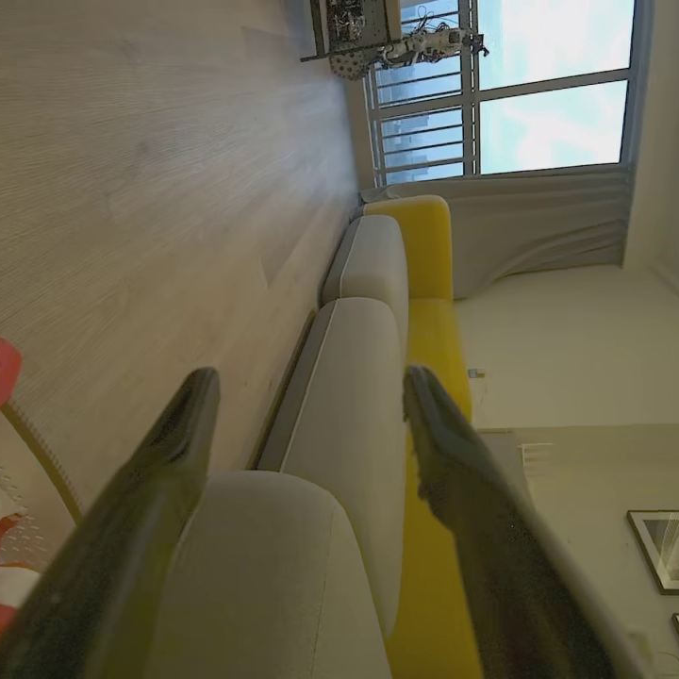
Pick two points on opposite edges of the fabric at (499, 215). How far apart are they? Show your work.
Physical size ≈ 77.5 cm
Edge pixels: (496, 176), (505, 274)
Size in the image = √((505 - 496)² + (274 - 176)²) = 98 px
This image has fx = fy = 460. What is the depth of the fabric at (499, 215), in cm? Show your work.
Distance from the camera = focal length · physical size / size in the image = 460 · 77.5 / 98 = 363.8 cm
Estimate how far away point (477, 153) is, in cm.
369.4
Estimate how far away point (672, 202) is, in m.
3.438
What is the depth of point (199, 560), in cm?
62.8
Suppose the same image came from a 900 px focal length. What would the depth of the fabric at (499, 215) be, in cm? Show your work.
Distance from the camera = focal length · physical size / size in the image = 900 · 77.5 / 98 = 711.7 cm
